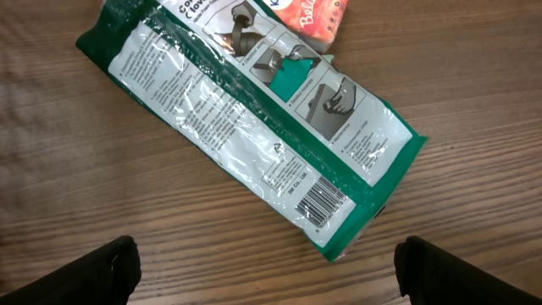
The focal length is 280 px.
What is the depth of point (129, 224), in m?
0.240
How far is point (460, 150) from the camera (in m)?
0.290
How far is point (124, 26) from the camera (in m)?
0.218
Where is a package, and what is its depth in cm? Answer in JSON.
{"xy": [315, 143], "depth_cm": 22.5}
